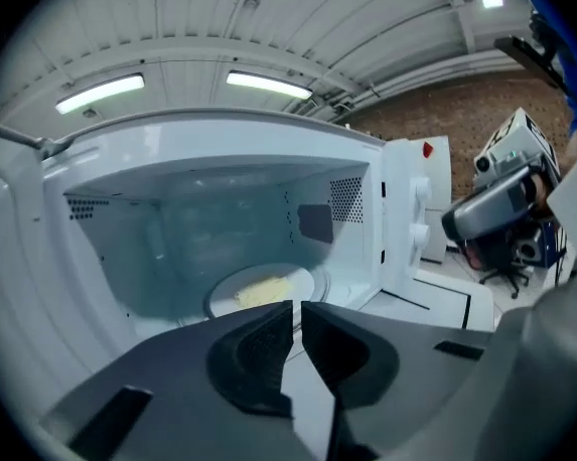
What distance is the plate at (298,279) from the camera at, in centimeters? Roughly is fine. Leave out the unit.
23
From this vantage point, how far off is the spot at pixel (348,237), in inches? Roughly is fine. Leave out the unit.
9
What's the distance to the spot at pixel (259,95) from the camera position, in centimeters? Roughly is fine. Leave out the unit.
213
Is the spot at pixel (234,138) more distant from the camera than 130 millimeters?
no
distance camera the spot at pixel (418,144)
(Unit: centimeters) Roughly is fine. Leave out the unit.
124
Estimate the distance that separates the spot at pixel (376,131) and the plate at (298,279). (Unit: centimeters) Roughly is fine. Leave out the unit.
299
